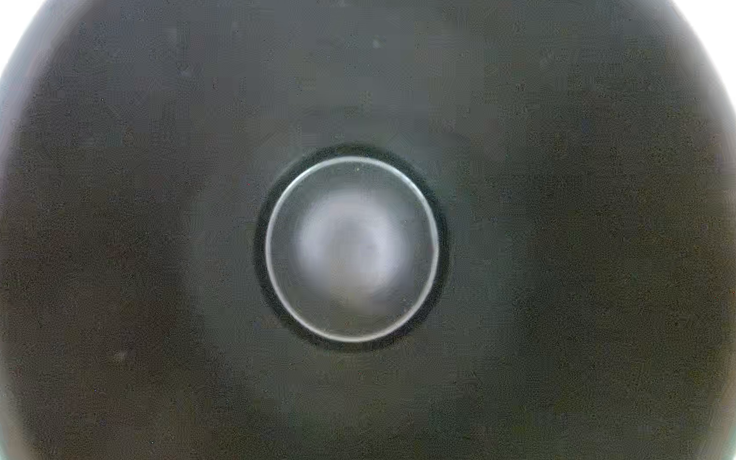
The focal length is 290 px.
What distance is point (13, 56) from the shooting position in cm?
5.3

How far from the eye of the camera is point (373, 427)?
7.5 cm

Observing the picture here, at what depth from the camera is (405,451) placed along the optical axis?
0.10 metres

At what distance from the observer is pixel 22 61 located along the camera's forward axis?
0.175 ft

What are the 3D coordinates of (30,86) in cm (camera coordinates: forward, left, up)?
(5.4, 6.6, 2.6)

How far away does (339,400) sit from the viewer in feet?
0.38

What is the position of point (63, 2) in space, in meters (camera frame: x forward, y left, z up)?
(0.054, 0.058, 0.041)

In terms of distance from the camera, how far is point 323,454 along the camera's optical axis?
0.07 m

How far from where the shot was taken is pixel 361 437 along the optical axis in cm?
9.9

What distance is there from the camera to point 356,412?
11.0cm

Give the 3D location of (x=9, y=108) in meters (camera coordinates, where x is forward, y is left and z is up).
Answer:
(0.053, 0.069, 0.022)

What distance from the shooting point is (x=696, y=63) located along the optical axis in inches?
2.48
